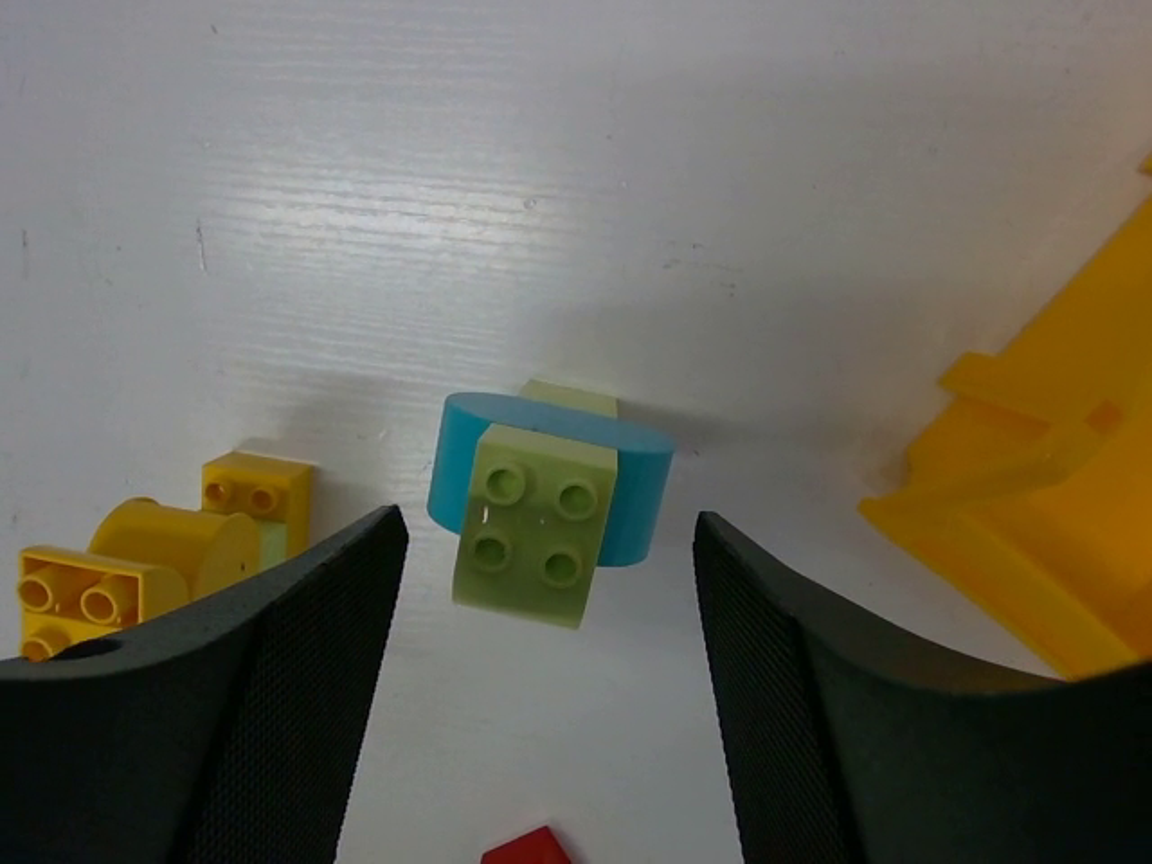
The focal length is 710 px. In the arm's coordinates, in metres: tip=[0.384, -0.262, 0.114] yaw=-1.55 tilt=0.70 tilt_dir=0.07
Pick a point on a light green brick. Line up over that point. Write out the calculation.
Light green brick: pixel (533, 537)
Going straight down, the gripper lands at: (548, 511)
Gap right in the image: about -0.003 m
Gap up in the image: about -0.007 m
Image right, in the arm's axes = (cos(yaw), sin(yaw)) = (cos(-1.55), sin(-1.55)) = (0.021, -1.000)
Image up, in the arm's axes = (-sin(yaw), cos(yaw)) = (1.000, 0.021)
Move = gap right * image right + gap up * image up = -0.003 * (0.021, -1.000) + (-0.007) * (1.000, 0.021) = (-0.007, 0.003) m
Target = tip + move = (0.384, -0.262) + (-0.007, 0.003) = (0.377, -0.259) m
Length of the move = sqrt((-0.007)^2 + 0.003^2) = 0.008 m
Lined up already (within 0.02 m)? 0.008 < 0.02, so yes
